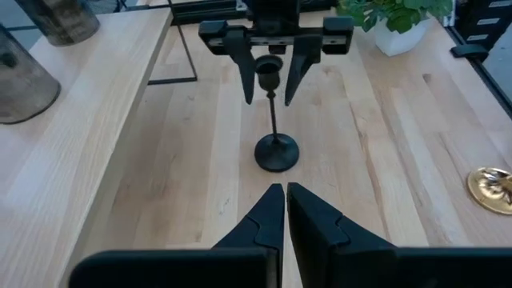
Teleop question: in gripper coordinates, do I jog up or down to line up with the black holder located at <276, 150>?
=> down
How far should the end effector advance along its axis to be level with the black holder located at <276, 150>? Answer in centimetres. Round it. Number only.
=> 27
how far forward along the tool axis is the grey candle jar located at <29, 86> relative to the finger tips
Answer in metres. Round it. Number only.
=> 0.18
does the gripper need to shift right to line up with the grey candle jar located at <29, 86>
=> no
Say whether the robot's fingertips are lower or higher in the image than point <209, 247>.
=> higher
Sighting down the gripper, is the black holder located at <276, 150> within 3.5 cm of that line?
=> no
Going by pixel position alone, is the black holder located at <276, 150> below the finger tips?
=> no
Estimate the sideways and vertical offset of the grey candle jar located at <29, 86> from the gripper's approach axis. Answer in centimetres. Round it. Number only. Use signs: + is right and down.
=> (-26, -2)
